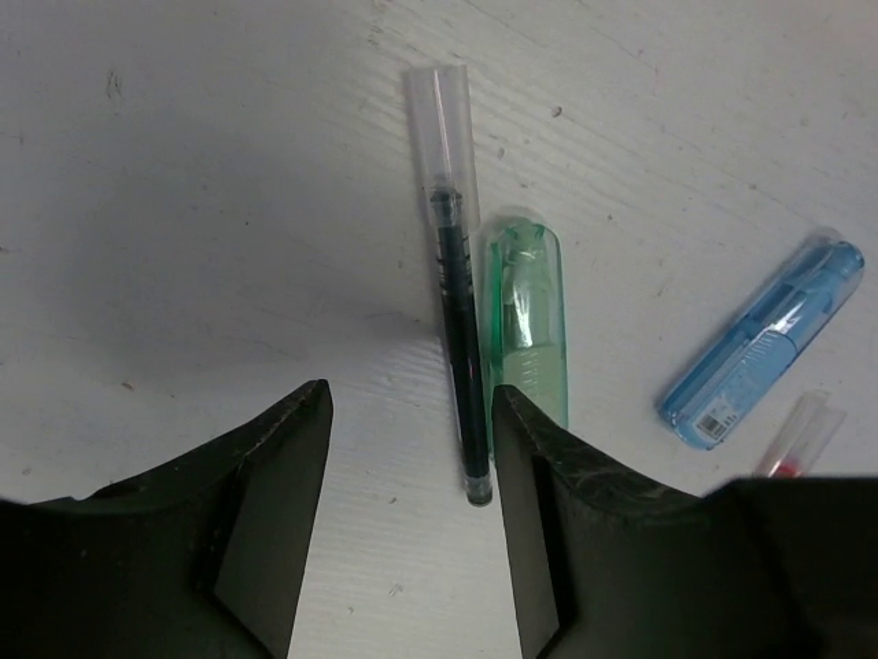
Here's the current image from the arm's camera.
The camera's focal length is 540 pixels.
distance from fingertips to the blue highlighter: 12 cm
